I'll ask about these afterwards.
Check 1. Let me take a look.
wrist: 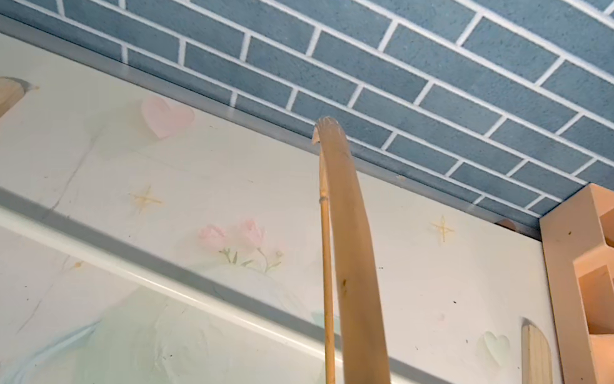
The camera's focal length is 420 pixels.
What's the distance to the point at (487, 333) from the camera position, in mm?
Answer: 448
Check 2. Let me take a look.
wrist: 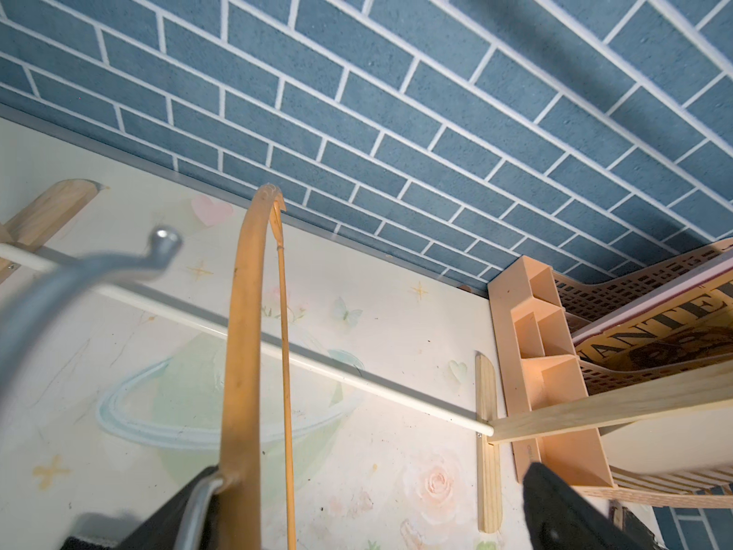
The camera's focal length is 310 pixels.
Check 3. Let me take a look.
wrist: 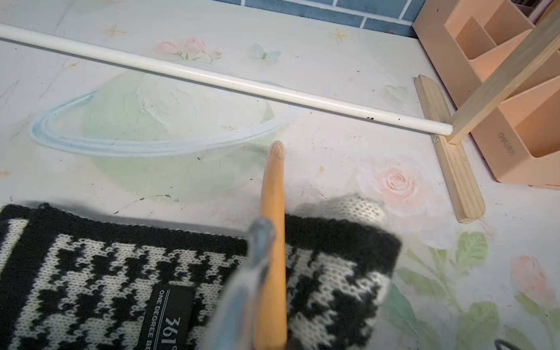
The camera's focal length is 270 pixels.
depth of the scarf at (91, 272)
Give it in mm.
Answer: 184
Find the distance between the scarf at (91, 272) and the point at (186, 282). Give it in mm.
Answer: 66
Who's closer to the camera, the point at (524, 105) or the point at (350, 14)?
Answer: point at (524, 105)
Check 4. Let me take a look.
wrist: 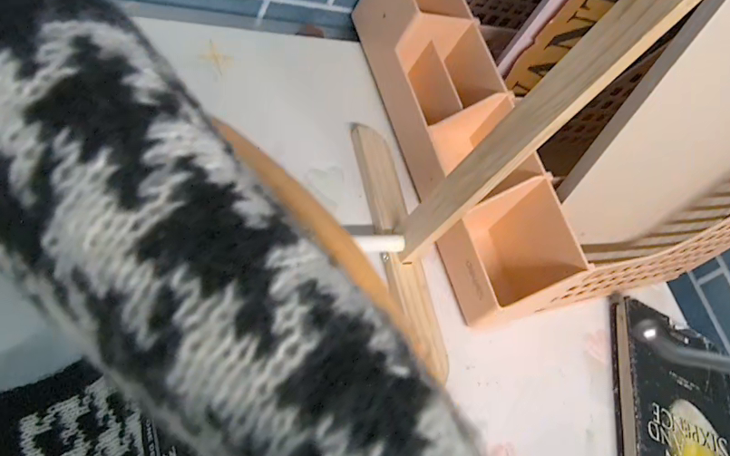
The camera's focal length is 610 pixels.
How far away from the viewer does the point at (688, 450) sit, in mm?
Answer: 549
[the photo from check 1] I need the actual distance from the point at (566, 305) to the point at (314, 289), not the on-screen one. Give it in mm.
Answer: 298
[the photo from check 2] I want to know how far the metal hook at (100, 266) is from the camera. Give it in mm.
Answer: 348
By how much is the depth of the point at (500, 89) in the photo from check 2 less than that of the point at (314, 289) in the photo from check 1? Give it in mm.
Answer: 79
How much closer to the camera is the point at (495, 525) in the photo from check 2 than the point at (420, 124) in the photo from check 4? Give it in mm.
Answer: 168
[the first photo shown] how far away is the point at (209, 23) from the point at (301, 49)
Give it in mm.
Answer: 93
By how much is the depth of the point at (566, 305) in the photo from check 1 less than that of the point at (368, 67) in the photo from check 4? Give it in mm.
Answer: 141
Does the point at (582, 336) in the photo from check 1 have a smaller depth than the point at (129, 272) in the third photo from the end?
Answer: Nope
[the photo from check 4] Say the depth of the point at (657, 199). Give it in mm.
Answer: 536
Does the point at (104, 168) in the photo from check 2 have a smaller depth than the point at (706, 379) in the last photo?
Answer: Yep
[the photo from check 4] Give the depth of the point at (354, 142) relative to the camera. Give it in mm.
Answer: 549
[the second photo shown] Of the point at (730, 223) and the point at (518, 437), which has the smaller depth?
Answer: point at (518, 437)
